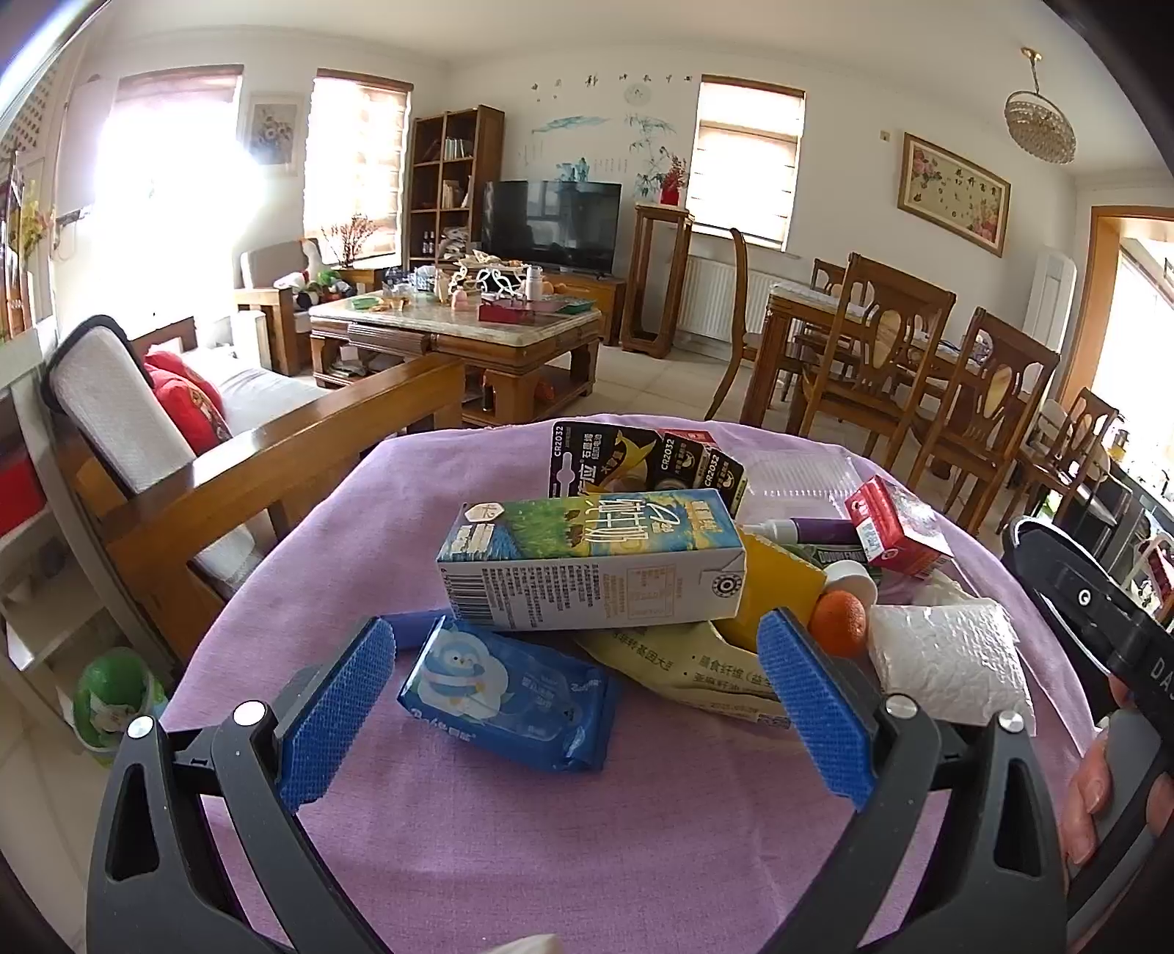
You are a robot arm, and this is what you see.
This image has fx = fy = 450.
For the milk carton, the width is 5.5 cm.
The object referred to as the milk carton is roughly 11.3 cm long.
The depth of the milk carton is 15.8 cm.
